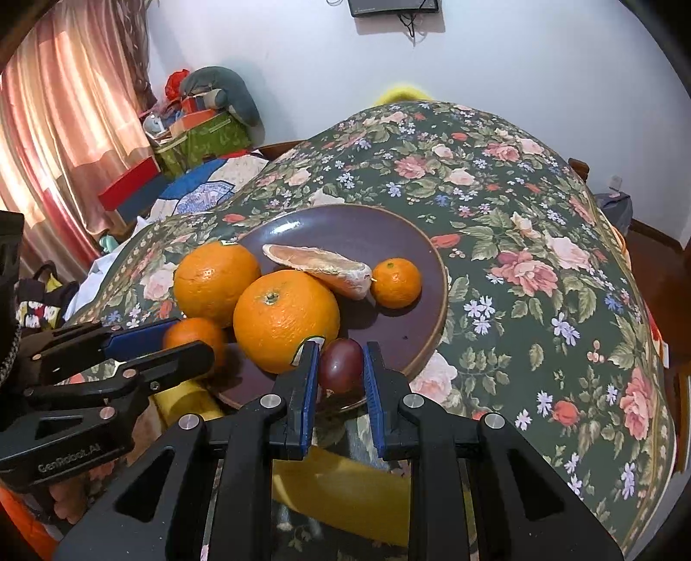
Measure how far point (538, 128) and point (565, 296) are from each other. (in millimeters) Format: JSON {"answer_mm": 1305}
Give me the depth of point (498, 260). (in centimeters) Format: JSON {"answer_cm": 18.7}
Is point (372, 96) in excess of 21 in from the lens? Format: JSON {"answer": true}
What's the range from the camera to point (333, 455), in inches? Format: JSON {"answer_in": 4.0}
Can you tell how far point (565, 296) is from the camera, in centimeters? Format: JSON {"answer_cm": 15.1}
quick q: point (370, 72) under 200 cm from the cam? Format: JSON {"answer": true}
